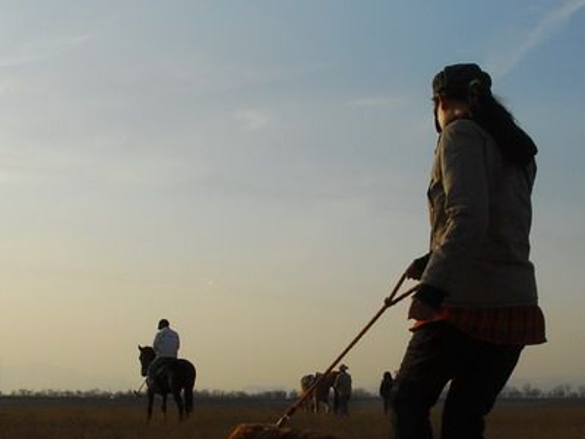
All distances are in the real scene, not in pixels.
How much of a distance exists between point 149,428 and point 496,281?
41.3 feet

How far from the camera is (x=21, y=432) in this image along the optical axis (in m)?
14.9

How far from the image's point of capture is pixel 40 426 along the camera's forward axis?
16.6 m

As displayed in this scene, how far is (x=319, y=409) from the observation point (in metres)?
34.5

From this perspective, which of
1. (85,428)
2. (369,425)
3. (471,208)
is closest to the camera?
(471,208)

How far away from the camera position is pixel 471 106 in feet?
15.9

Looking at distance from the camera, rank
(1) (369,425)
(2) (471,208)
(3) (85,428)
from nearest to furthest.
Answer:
(2) (471,208), (3) (85,428), (1) (369,425)

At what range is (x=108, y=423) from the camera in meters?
18.5

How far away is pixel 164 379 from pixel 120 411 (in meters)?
8.67

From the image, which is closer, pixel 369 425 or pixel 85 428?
pixel 85 428

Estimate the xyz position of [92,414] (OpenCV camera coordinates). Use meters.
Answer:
(-4.50, 4.40, 25.01)

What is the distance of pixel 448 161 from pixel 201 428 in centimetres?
1284

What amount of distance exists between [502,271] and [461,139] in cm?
58

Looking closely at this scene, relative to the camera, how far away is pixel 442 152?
4.77 meters

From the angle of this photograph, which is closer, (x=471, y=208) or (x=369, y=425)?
(x=471, y=208)

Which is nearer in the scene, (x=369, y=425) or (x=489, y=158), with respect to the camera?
(x=489, y=158)

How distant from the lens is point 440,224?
4874 mm

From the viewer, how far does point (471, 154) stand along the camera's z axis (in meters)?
4.66

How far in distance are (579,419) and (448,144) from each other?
2619 cm

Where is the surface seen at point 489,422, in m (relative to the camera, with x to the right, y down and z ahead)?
(4.69, 4.84, 26.73)

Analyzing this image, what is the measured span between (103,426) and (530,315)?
13247mm

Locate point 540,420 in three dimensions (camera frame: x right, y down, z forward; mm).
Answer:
(6194, 5032, 28056)

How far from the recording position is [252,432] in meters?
6.34
